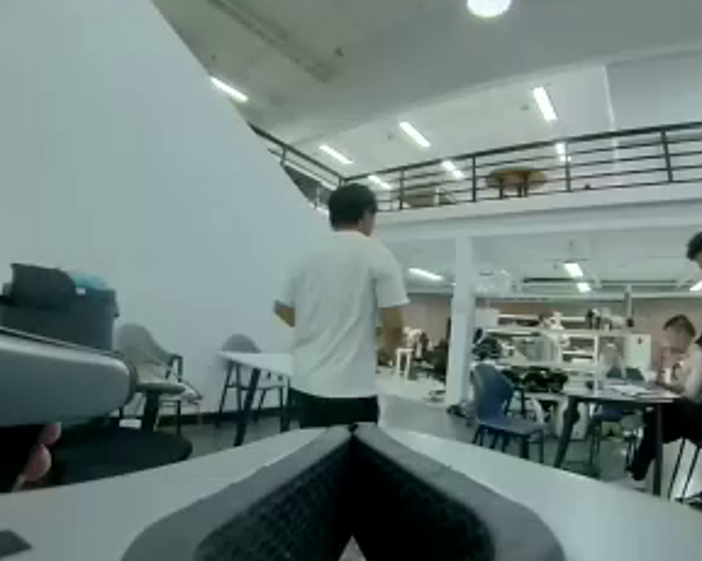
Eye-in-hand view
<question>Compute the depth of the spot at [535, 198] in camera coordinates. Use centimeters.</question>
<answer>415.6 centimeters</answer>
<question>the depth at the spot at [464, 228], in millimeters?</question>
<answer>4780 millimeters</answer>
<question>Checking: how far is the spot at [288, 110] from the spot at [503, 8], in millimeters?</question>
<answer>5143 millimeters</answer>
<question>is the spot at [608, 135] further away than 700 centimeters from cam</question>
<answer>no</answer>
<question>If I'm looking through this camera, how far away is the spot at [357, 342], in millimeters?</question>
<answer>1365 millimeters</answer>
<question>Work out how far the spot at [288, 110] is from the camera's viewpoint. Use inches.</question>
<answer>293.7 inches</answer>
